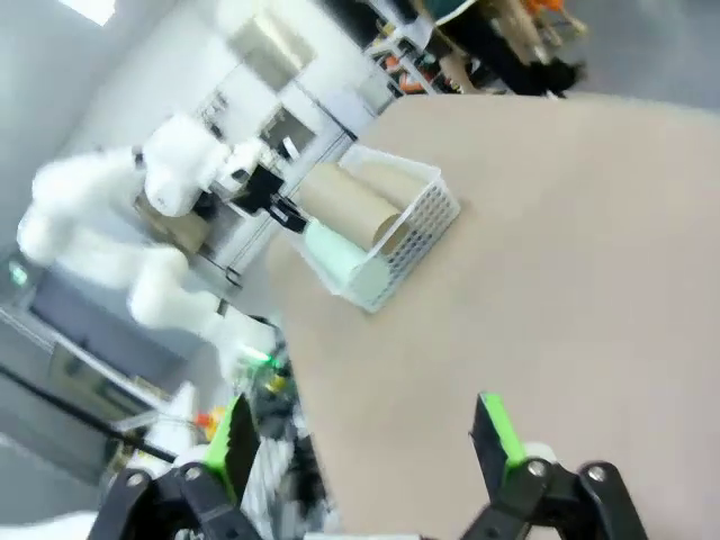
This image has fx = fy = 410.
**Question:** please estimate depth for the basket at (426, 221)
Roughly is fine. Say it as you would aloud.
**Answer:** Fifty-two centimetres

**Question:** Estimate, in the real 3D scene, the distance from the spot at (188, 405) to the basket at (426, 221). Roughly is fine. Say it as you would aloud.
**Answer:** One hundred two centimetres

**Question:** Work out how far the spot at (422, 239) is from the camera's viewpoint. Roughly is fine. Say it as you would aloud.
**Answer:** Fifty-three centimetres

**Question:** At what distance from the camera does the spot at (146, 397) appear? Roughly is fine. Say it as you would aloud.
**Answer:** Ninety-three centimetres

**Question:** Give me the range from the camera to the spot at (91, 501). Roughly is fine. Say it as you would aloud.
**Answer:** Two hundred sixteen centimetres

